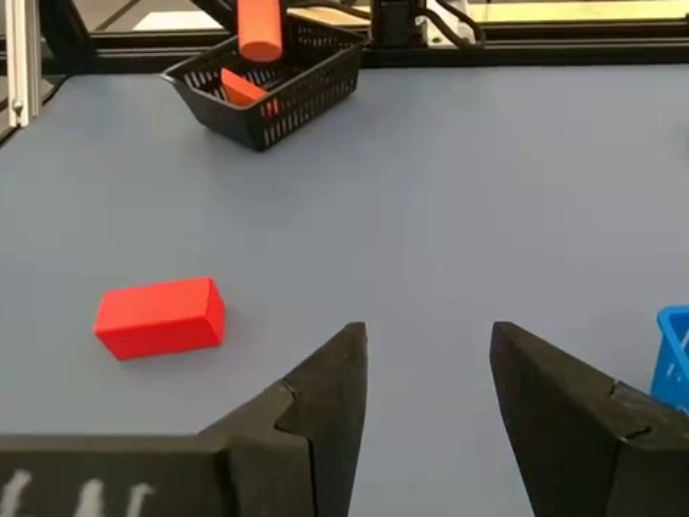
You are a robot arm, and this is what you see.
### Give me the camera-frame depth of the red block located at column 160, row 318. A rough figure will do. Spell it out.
Twenty-five centimetres

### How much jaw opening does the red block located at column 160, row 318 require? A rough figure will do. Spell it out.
Four centimetres

